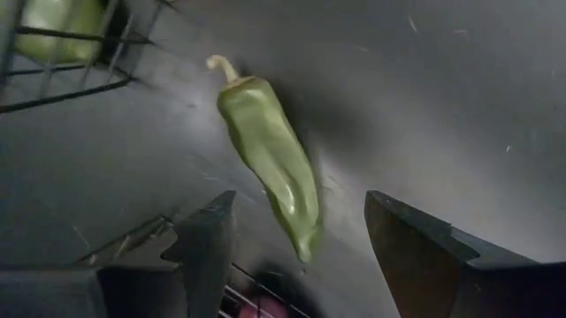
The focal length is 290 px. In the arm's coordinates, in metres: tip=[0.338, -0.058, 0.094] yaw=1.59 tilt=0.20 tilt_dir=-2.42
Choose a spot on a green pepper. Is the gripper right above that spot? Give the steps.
Green pepper: at (268, 147)
Where the gripper would land: (315, 154)
Gap right in the image ≈ -0.028 m
Gap up in the image ≈ 0.010 m
Image right, in the arm's axes = (cos(yaw), sin(yaw)) = (cos(1.59), sin(1.59)) = (-0.019, 1.000)
Image up, in the arm's axes = (-sin(yaw), cos(yaw)) = (-1.000, -0.019)
Move = gap right · image right + gap up · image up = -0.028 · (-0.019, 1.000) + 0.010 · (-1.000, -0.019) = (-0.009, -0.028) m
Target = tip + move = (0.338, -0.058) + (-0.009, -0.028) = (0.329, -0.086) m
Length of the move = √((-0.009)² + (-0.028)²) = 0.029 m
Lined up (within 0.02 m)? 0.029 ≥ 0.02, so no
